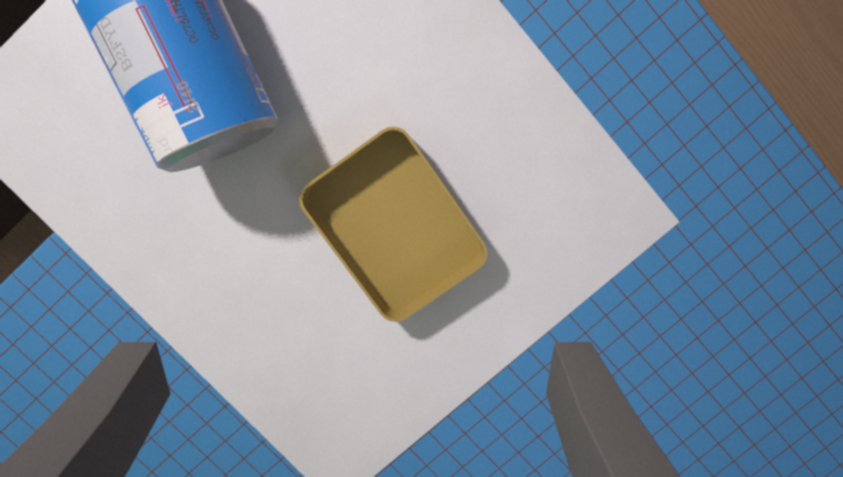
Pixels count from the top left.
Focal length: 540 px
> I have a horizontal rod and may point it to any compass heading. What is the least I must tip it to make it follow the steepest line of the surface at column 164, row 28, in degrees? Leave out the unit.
18
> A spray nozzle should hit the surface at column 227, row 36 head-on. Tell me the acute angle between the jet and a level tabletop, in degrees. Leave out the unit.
19
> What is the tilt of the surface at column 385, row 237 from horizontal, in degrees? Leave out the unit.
0
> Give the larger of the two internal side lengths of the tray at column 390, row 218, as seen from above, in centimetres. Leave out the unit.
10.4
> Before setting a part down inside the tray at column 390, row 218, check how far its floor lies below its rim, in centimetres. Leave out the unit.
2.2
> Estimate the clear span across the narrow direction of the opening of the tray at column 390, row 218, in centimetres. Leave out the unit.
7.9
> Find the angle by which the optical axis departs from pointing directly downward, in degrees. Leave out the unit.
9
